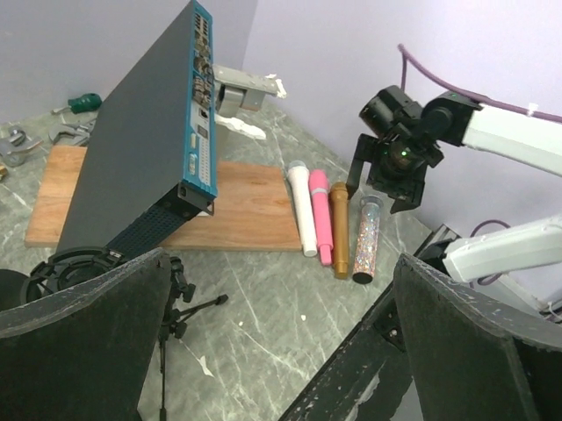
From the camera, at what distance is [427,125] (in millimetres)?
500

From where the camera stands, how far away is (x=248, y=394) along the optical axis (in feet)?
1.71

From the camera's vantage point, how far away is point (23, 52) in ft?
2.17

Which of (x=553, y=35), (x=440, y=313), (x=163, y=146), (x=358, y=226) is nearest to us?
(x=440, y=313)

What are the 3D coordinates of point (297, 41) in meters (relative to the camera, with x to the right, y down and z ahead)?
(0.042, -0.425, 0.953)

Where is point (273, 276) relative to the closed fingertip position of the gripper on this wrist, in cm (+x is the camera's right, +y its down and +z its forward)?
(-1.3, 9.7, 51.4)

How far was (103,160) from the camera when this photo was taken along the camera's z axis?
58.3cm

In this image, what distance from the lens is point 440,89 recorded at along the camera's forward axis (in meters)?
0.78

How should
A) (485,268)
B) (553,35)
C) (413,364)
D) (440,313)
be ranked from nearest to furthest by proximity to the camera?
1. (440,313)
2. (413,364)
3. (485,268)
4. (553,35)

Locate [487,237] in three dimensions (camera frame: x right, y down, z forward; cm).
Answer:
(30.8, 4.0, 54.8)

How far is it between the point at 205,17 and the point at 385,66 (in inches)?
16.03

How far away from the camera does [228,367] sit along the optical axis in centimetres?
53.9

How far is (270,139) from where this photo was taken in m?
0.93

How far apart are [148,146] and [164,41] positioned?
0.28 meters

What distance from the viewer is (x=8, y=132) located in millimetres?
701

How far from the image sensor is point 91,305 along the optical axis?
0.309 feet

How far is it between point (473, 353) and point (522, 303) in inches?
35.55

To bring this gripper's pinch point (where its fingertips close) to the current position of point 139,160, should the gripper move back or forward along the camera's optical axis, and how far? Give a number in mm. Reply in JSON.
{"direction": "forward", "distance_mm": 318}

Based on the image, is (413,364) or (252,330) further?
(252,330)

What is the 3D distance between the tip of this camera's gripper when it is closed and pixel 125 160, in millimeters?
422

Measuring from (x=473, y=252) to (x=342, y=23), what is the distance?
59.5 cm

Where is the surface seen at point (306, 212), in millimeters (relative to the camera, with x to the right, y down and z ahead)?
(53, 5, 757)

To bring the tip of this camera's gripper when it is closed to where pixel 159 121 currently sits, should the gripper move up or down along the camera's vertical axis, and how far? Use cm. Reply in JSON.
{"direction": "up", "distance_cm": 13.0}

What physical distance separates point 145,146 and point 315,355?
0.40 meters

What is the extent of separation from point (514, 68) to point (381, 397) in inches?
24.55

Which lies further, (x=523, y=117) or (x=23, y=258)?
(x=23, y=258)

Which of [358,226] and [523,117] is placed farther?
[358,226]
